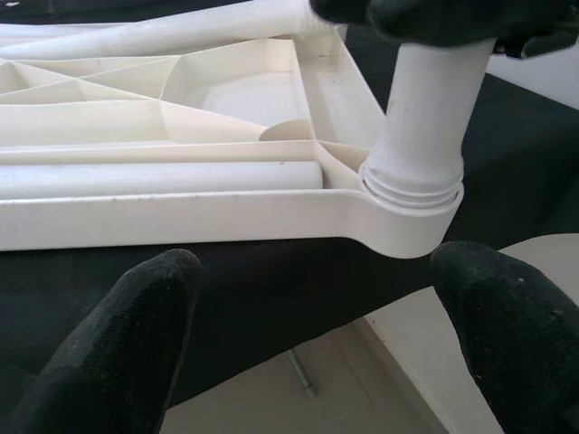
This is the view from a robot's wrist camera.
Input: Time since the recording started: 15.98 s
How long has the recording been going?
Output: 15.98 s
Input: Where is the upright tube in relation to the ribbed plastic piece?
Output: The upright tube stands in the round socket at the corner of the ribbed plastic piece.
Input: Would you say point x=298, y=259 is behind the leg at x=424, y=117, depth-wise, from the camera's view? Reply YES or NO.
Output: YES
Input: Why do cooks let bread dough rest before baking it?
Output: Resting gives the yeast time to make gas, so the dough rises and the bread turns out lighter.
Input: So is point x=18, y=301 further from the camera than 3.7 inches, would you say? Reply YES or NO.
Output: YES
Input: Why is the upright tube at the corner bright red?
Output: It isn't red; it's white.
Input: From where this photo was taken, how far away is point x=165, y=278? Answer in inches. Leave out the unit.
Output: 3.1
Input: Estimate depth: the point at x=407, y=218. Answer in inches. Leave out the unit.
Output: 8.1
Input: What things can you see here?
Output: I can see a ribbed white plastic panel, white tubes, a black cloth-like covering, dark gripper fingers and a pale floor.
